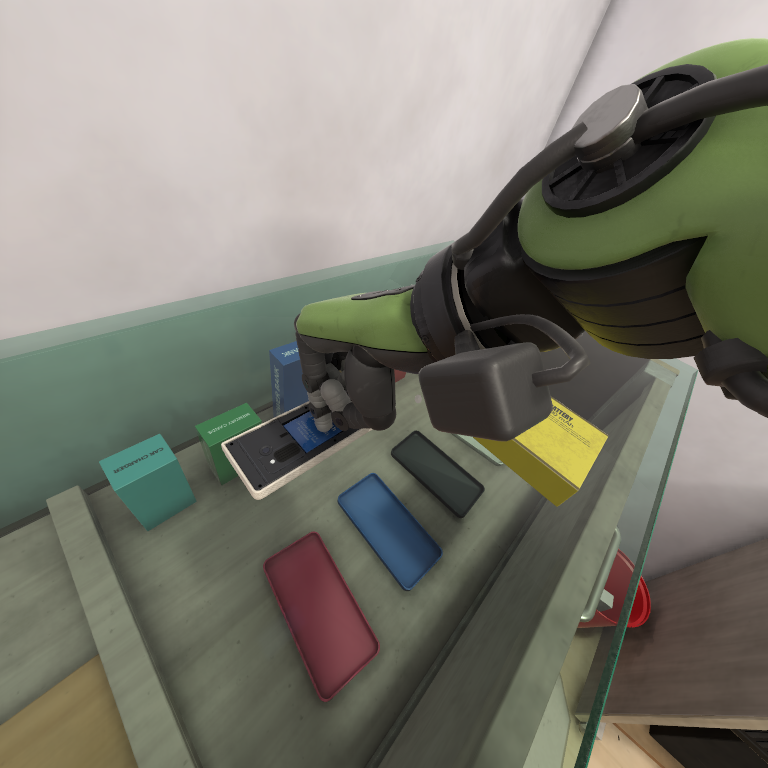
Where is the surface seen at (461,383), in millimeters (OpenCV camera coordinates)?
(17, 0, 68)

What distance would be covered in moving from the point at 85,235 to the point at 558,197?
413 millimetres

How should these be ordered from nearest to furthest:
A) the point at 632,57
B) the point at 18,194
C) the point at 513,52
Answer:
the point at 18,194 → the point at 513,52 → the point at 632,57

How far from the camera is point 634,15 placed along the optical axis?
636 mm

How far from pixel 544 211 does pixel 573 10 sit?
2.832ft

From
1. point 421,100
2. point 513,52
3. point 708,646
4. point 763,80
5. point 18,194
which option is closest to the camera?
point 763,80

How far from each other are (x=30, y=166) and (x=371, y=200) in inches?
15.74

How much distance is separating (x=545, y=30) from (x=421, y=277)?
770 millimetres

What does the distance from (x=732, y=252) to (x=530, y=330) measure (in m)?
0.07

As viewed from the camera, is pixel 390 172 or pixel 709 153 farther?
pixel 390 172

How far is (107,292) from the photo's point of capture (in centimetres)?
34.9

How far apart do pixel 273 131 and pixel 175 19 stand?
0.11 metres

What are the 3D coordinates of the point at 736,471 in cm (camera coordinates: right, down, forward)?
(89.5, 22.2, 80.9)

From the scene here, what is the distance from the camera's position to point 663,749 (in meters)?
0.92

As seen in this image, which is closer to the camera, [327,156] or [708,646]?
[327,156]

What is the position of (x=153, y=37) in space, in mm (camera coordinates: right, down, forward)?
(-191, -287, 264)

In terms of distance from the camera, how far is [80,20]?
0.773ft

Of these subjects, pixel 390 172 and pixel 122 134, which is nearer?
pixel 122 134

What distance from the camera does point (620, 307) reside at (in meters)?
0.09

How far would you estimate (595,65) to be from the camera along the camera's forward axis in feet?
2.30

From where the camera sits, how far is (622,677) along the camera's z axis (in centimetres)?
87.1

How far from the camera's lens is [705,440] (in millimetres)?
828

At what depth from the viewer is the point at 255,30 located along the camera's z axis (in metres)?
0.30
